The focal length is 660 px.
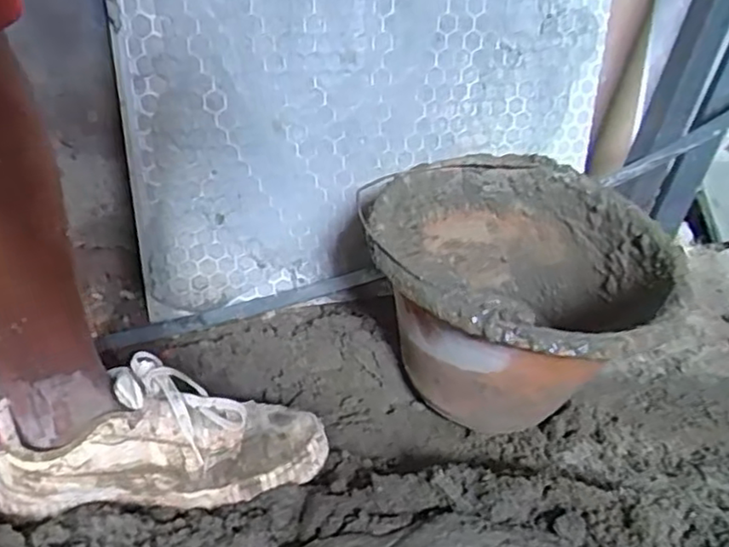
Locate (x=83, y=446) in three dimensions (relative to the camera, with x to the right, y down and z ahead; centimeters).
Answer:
(-19.7, 12.1, 46.4)

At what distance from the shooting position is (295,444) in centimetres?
50.7

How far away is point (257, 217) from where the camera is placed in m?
0.682

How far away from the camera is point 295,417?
0.530 metres

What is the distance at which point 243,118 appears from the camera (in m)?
0.635

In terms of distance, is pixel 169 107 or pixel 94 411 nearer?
pixel 94 411

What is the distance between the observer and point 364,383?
65.3cm

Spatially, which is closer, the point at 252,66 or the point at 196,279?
the point at 252,66

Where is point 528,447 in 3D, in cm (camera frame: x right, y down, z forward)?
(14.2, 15.1, 57.4)

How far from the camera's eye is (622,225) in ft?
1.957

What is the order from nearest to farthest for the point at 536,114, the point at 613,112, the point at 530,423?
1. the point at 530,423
2. the point at 536,114
3. the point at 613,112

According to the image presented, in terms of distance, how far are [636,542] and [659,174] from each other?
0.490m

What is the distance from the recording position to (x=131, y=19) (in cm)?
57.9

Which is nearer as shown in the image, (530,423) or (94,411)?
(94,411)

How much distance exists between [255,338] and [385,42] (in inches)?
12.48

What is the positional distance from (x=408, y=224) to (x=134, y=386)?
0.272 m

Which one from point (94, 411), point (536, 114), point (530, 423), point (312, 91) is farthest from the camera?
point (536, 114)

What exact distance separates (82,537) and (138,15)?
0.424 metres

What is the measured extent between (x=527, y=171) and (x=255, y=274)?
0.992 ft

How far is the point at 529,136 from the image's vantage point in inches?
28.75

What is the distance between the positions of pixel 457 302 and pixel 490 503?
0.141m

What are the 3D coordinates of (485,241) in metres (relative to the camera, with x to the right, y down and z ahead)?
(0.120, -0.032, 0.661)

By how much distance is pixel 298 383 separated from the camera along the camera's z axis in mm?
639
